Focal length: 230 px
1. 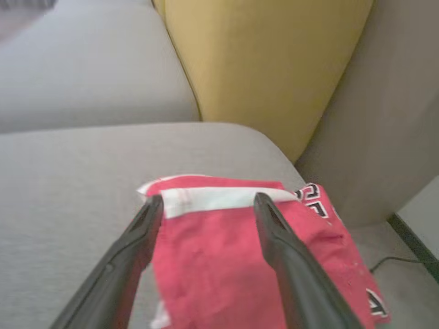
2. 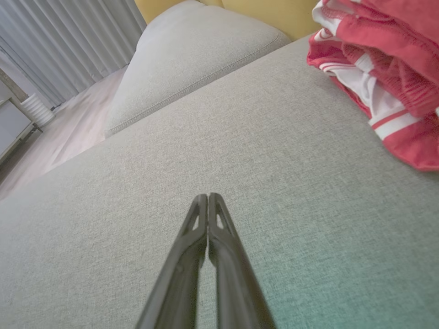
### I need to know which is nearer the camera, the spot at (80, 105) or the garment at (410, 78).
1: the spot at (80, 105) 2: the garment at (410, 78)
2: the garment at (410, 78)

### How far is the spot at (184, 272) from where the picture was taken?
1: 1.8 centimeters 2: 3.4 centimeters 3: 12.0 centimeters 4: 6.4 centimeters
4: 6.4 centimeters

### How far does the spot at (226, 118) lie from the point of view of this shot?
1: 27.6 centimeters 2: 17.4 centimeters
1: 27.6 centimeters

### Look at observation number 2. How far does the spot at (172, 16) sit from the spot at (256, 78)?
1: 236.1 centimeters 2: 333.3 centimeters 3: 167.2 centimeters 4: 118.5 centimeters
3: 167.2 centimeters

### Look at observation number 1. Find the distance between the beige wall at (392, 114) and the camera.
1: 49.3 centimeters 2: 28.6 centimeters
1: 49.3 centimeters

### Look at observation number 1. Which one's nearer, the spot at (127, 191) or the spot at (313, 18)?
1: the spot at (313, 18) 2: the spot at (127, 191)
2: the spot at (127, 191)

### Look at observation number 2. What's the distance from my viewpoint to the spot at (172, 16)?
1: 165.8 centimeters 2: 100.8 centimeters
1: 165.8 centimeters

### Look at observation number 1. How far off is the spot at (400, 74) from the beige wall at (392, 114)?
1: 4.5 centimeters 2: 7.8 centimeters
2: 7.8 centimeters

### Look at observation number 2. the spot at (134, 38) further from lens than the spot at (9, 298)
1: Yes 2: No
1: Yes

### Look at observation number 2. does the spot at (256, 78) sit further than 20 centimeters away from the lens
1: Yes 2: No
1: Yes

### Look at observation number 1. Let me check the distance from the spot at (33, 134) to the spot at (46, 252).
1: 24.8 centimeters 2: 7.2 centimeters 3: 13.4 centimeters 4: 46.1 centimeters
1: 24.8 centimeters

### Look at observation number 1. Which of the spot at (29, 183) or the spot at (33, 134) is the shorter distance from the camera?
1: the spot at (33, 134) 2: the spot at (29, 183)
2: the spot at (29, 183)

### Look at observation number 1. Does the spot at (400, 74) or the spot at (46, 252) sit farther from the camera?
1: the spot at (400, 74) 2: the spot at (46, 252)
1: the spot at (400, 74)

